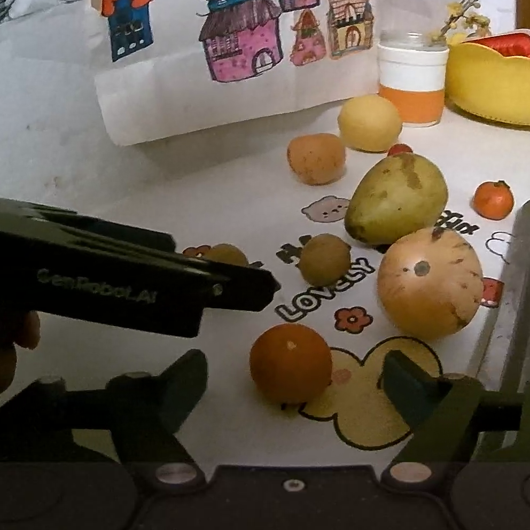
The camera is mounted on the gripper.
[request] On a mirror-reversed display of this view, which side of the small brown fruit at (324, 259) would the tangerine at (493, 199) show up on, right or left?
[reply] Left.
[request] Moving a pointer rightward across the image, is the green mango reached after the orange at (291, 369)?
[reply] Yes.
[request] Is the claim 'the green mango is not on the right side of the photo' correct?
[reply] No.
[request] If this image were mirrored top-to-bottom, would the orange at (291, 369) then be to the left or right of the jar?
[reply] Left.
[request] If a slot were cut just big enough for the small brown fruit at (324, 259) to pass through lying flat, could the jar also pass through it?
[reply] No.
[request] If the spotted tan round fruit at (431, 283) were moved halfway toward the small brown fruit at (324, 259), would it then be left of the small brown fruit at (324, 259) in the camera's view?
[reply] No.
